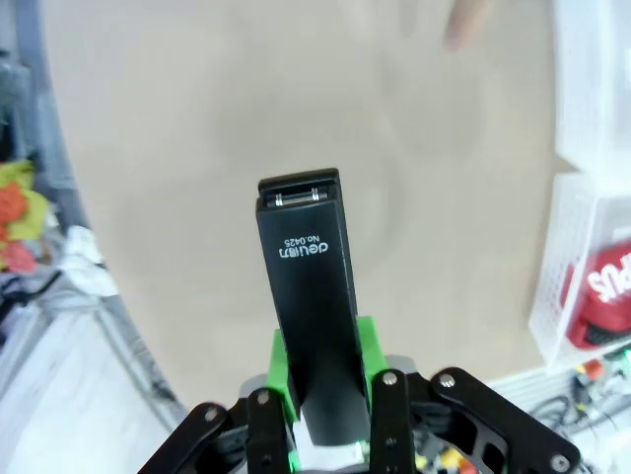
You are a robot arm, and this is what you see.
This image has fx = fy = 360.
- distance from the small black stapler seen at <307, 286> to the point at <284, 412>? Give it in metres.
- About 0.041 m
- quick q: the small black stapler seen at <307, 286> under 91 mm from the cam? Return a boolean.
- False
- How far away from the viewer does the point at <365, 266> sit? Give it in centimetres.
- About 32.4 cm
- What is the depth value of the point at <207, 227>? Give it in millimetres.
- About 299 mm
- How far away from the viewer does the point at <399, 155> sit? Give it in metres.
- About 0.274 m
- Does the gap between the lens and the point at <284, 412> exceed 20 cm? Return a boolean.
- False
